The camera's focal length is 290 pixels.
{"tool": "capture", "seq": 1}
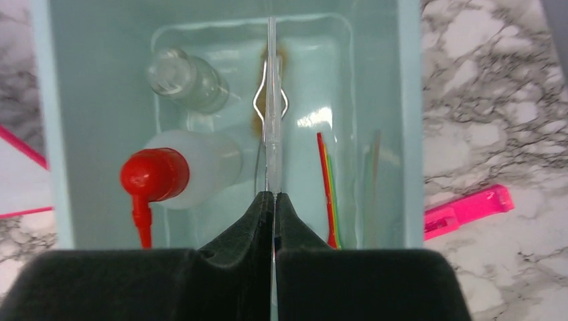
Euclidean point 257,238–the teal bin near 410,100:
11 centimeters
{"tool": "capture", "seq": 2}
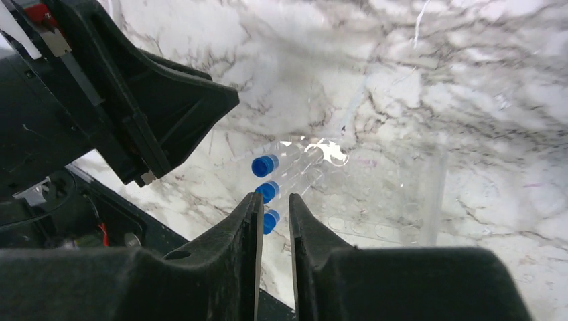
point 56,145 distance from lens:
14 centimeters
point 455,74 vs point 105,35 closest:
Point 105,35
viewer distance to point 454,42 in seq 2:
21 centimeters
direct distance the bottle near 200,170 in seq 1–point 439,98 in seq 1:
24 centimeters
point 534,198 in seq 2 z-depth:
21 centimeters
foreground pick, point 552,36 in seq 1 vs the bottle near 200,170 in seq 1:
The bottle near 200,170 in seq 1
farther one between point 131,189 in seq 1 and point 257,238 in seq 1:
Point 131,189 in seq 1
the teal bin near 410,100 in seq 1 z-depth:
15 centimeters
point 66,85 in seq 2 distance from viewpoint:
12 centimeters
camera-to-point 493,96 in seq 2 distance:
21 centimeters
